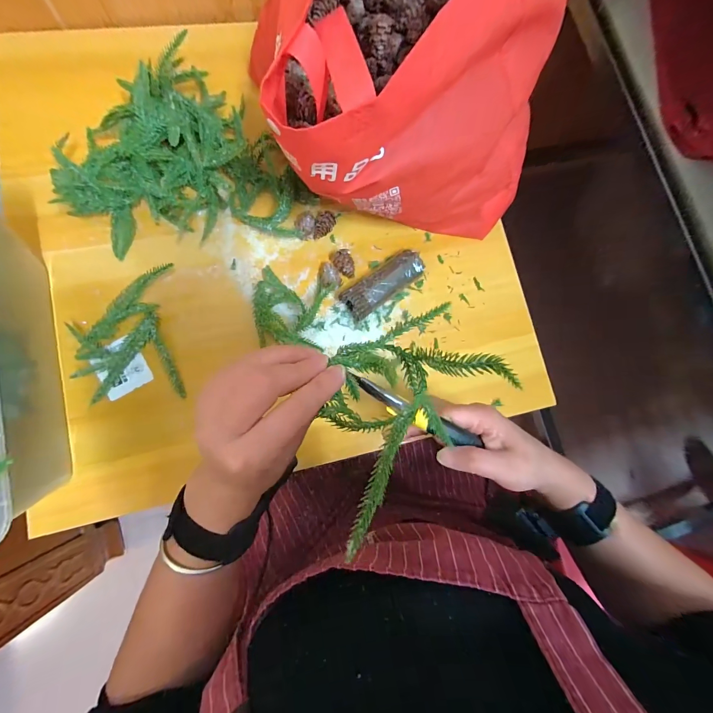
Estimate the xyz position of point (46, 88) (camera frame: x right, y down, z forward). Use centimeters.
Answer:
(-39.4, -34.1, 41.8)

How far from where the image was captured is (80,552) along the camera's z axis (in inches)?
25.10

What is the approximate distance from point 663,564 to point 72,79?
0.844m

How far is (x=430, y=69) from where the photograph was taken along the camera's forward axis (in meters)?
0.235

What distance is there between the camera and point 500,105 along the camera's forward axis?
31.3 cm

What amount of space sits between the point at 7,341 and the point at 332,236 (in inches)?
13.31

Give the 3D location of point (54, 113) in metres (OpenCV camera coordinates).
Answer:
(-0.387, -0.312, 0.422)

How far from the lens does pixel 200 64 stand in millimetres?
444

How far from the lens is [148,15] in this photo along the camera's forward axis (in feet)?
1.429

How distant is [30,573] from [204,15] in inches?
34.68

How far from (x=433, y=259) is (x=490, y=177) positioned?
0.109 metres

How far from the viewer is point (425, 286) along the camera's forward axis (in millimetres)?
421

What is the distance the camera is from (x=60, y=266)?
1.210 feet

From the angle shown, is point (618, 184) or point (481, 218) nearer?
point (481, 218)

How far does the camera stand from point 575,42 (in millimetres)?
529

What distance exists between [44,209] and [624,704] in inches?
24.69

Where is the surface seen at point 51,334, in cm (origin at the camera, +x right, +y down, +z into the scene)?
(-32.7, -2.4, 35.3)

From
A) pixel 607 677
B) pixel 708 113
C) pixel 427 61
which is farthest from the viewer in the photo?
pixel 708 113

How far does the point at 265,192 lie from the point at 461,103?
238 mm

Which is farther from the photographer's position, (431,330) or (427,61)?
(431,330)

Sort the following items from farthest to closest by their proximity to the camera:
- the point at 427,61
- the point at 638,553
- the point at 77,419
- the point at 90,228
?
the point at 90,228
the point at 77,419
the point at 638,553
the point at 427,61

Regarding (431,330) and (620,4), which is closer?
(431,330)

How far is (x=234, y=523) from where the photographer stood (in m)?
0.225
